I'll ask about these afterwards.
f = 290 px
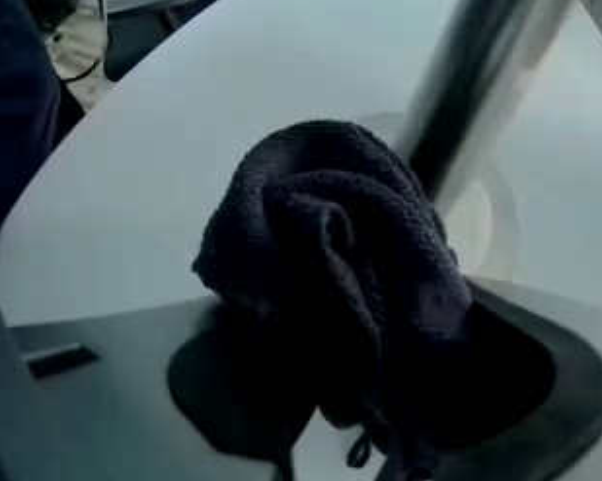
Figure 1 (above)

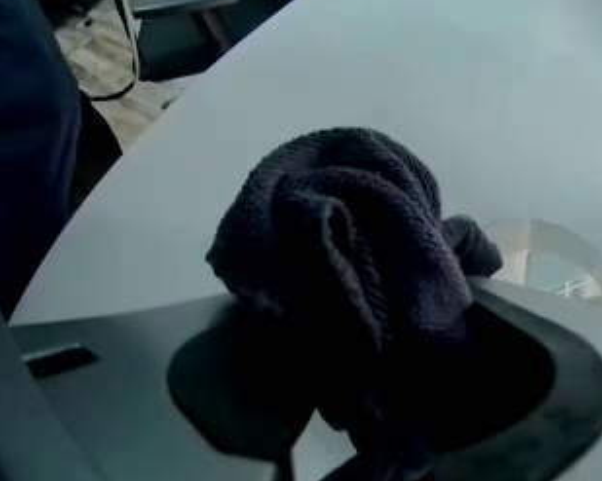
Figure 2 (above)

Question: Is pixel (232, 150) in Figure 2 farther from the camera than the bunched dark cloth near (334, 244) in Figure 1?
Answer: yes

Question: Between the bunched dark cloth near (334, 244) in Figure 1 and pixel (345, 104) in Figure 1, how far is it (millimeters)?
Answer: about 194 millimetres

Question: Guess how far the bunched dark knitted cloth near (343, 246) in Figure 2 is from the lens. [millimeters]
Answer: about 83 millimetres

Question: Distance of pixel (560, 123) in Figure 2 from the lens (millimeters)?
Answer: about 186 millimetres

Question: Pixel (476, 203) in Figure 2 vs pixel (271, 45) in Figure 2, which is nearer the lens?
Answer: pixel (476, 203) in Figure 2

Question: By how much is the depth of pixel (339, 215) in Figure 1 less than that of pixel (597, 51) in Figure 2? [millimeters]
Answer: 131 millimetres

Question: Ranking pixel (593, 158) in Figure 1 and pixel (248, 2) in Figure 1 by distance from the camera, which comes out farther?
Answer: pixel (248, 2) in Figure 1

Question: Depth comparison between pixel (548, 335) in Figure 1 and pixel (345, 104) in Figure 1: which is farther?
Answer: pixel (345, 104) in Figure 1

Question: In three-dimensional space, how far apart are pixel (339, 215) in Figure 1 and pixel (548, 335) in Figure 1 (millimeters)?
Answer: about 62 millimetres

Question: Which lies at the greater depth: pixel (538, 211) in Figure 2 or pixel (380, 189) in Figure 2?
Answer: pixel (538, 211) in Figure 2

